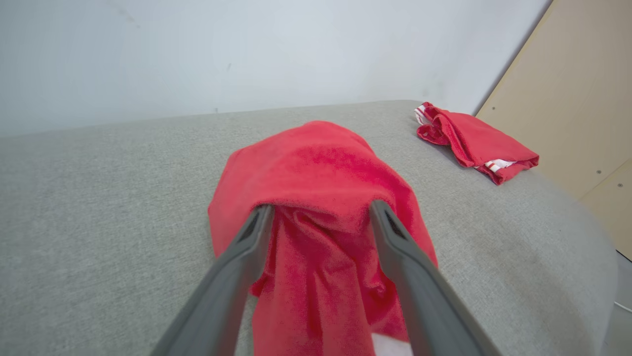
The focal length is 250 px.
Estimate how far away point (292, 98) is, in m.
0.605
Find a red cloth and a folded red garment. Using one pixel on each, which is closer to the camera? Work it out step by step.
Red cloth: at (316, 158), depth ≈ 11.6 cm
Folded red garment: at (474, 140), depth ≈ 37.5 cm
Depths: 11.6 < 37.5
Answer: red cloth
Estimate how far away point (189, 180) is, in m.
0.213
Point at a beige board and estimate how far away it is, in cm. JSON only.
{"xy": [567, 99], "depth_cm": 90.8}
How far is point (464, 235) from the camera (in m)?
0.239
